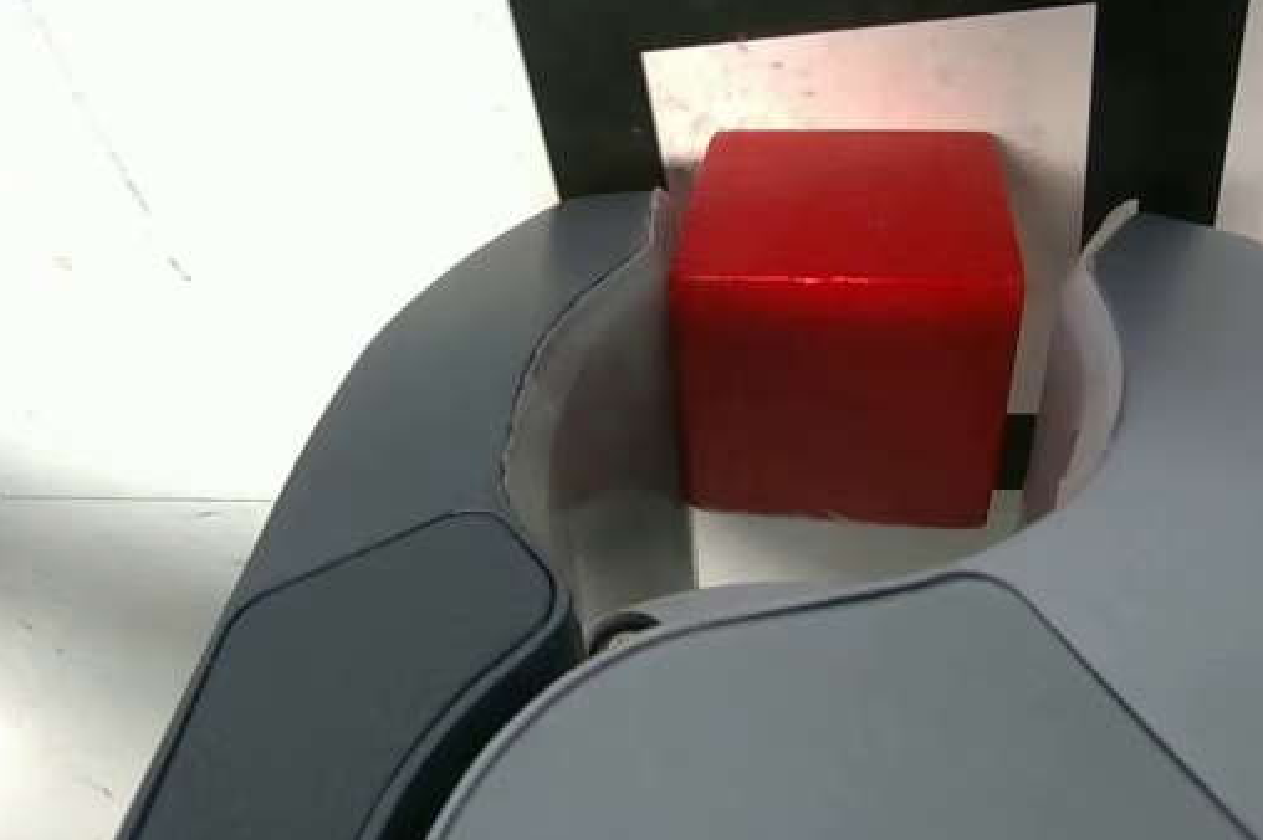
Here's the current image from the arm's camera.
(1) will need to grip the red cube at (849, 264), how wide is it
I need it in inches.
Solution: 1.5 inches
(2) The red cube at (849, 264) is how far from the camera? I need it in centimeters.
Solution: 11.0 centimeters
